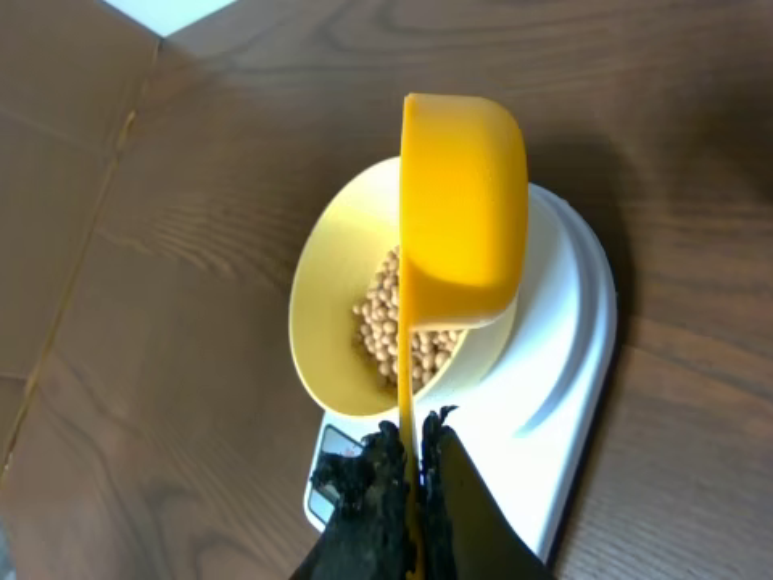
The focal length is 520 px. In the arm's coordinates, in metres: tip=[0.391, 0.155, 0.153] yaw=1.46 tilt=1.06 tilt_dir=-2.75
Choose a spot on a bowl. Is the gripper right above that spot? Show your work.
Bowl: pixel (355, 236)
Spot straight below the gripper: (661, 511)
Offset right in the picture ≈ -0.107 m
Offset up in the picture ≈ 0.134 m
Picture right, in the arm's axes = (cos(yaw), sin(yaw)) = (cos(1.46), sin(1.46)) = (0.111, 0.994)
Picture up, in the arm's axes = (-sin(yaw), cos(yaw)) = (-0.994, 0.111)
Move = offset right · picture right + offset up · picture up = -0.107 · (0.111, 0.994) + 0.134 · (-0.994, 0.111) = (-0.145, -0.091) m
New position = tip + move = (0.391, 0.155) + (-0.145, -0.091) = (0.246, 0.064) m
Distance to move = √((-0.145)² + (-0.091)²) = 0.171 m
Lined up (within 0.02 m)? 0.171 ≥ 0.02, so no
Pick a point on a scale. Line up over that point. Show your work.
Scale: pixel (522, 418)
Spot straight below the gripper: (661, 511)
Offset right in the picture ≈ -0.039 m
Offset up in the picture ≈ 0.036 m
Picture right, in the arm's axes = (cos(yaw), sin(yaw)) = (cos(1.46), sin(1.46)) = (0.111, 0.994)
Picture up, in the arm's axes = (-sin(yaw), cos(yaw)) = (-0.994, 0.111)
Move = offset right · picture right + offset up · picture up = -0.039 · (0.111, 0.994) + 0.036 · (-0.994, 0.111) = (-0.040, -0.035) m
New position = tip + move = (0.391, 0.155) + (-0.040, -0.035) = (0.351, 0.120) m
Distance to move = √((-0.040)² + (-0.035)²) = 0.053 m
Lined up before the move (within 0.02 m)? 0.053 ≥ 0.02, so no
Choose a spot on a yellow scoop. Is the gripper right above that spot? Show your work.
Yellow scoop: pixel (464, 163)
Spot straight below the gripper: (661, 511)
Offset right in the picture ≈ 0.016 m, ignoring height (the point only appears left of the landing spot because of the viewpoint)
Offset up in the picture ≈ 0.065 m
Picture right, in the arm's axes = (cos(yaw), sin(yaw)) = (cos(1.46), sin(1.46)) = (0.111, 0.994)
Picture up, in the arm's axes = (-sin(yaw), cos(yaw)) = (-0.994, 0.111)
Move = offset right · picture right + offset up · picture up = 0.016 · (0.111, 0.994) + 0.065 · (-0.994, 0.111) = (-0.063, 0.023) m
New position = tip + move = (0.391, 0.155) + (-0.063, 0.023) = (0.328, 0.178) m
Distance to move = √((-0.063)² + 0.023²) = 0.067 m
Lined up (within 0.02 m)? 0.067 ≥ 0.02, so no
